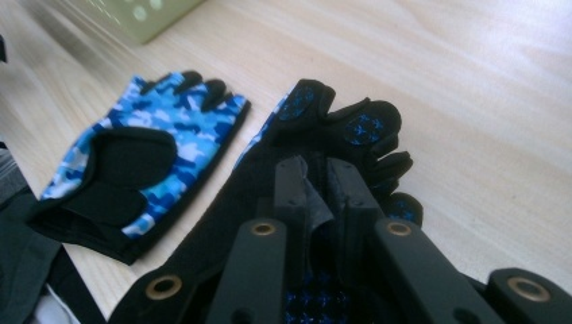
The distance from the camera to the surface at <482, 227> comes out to 5.0 in.
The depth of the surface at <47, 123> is 8.2 in.
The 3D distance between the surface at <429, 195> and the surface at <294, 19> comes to 6.1 in.
